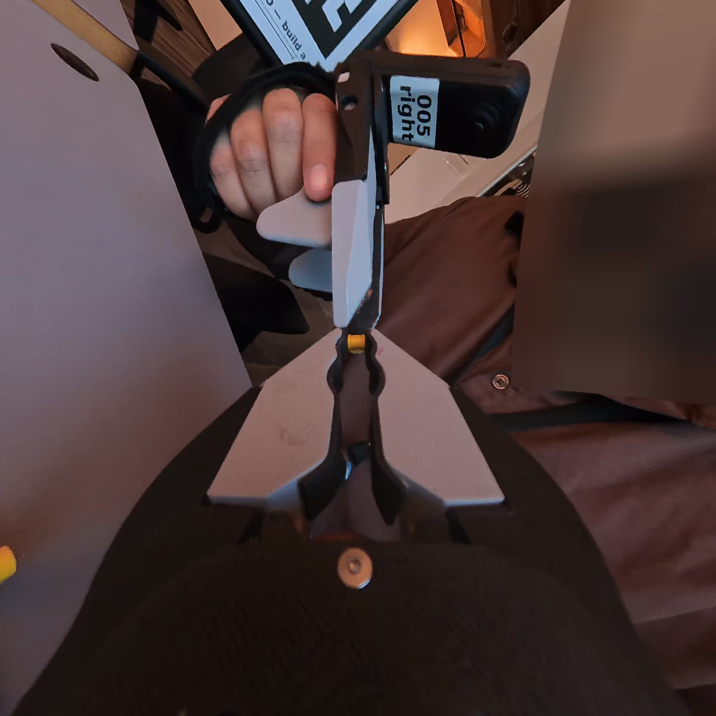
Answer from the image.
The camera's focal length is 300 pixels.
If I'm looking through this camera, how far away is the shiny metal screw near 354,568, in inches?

2.1 inches

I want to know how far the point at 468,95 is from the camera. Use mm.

170 millimetres

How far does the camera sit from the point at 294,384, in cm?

9.6 centimetres

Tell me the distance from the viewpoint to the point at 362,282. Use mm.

136 millimetres

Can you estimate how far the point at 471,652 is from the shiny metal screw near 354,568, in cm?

2.0 centimetres

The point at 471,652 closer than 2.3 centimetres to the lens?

no

